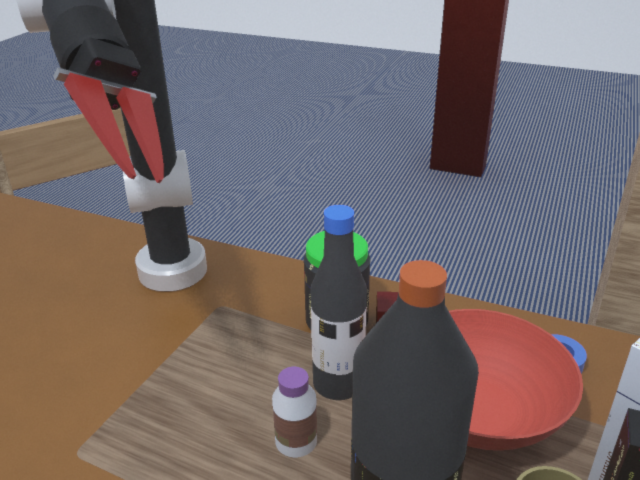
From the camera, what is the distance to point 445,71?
3032mm

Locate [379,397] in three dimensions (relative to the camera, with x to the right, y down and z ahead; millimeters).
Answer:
(39, 104, 430)

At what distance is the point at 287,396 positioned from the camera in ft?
2.095

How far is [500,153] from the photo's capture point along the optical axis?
11.391 ft

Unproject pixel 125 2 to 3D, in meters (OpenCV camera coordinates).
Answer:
(-0.201, -0.246, 0.672)

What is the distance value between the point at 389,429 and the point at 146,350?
1.512ft

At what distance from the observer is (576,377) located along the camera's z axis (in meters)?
0.683

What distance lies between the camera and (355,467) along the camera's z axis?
497 millimetres

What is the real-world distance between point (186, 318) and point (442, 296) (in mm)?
525

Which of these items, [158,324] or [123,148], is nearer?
[123,148]

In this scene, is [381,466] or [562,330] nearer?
[381,466]

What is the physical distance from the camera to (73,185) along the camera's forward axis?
322.5cm

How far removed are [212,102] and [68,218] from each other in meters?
3.194

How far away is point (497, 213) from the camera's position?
2944 millimetres

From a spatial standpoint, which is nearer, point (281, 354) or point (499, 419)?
point (499, 419)

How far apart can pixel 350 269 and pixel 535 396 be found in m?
0.262

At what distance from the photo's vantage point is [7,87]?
14.599 feet
